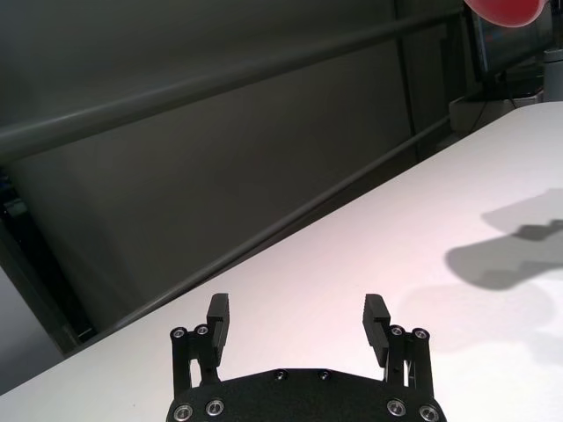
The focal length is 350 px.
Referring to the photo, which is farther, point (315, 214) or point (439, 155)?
point (315, 214)

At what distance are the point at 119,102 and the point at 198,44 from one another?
37.6 centimetres

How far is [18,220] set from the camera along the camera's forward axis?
66.3 cm

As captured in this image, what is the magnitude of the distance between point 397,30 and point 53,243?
104.1 centimetres

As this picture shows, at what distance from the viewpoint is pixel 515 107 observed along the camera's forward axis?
1.063 metres

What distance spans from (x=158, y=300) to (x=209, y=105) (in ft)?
1.594

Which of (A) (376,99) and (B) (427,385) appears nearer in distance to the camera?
(B) (427,385)

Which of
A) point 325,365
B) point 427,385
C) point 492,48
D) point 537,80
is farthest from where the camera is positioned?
point 537,80

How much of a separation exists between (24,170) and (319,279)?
24.60 inches

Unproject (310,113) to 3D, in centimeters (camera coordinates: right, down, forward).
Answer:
(9.9, -30.4, 108.3)

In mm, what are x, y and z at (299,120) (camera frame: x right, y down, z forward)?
(64, -278, 1059)

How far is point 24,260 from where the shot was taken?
666mm

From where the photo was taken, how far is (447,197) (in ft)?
1.501

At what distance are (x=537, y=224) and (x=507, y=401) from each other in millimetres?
221

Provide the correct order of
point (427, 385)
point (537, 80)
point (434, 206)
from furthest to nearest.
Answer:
point (537, 80)
point (434, 206)
point (427, 385)

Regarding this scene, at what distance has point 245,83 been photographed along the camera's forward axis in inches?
28.05

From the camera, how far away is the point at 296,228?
0.925 m

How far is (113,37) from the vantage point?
2.383ft

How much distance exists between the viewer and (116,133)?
2.408 feet

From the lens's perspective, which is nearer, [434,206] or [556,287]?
[556,287]

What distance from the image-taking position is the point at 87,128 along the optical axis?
53.5cm

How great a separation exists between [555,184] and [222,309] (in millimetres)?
447

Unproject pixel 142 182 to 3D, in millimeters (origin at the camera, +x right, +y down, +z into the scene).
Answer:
(-310, -64, 780)
